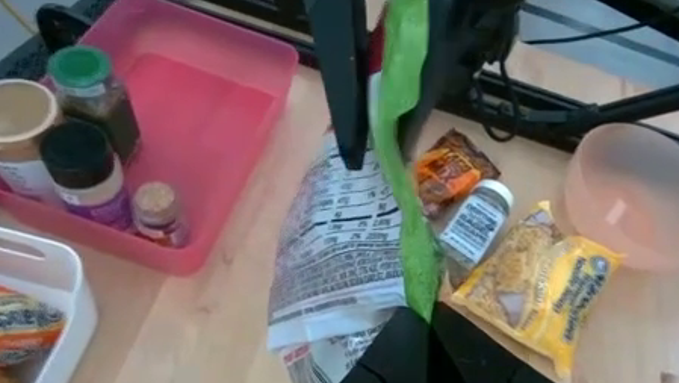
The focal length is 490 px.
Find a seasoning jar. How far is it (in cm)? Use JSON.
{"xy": [91, 91], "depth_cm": 37.5}
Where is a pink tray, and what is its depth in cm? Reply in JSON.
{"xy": [206, 73], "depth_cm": 53.8}
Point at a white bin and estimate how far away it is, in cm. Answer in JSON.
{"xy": [17, 259], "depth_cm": 36.6}
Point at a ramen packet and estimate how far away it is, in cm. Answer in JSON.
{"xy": [531, 289], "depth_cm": 43.6}
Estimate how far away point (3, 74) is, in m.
0.81
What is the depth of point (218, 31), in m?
0.51
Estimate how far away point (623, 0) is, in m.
0.72
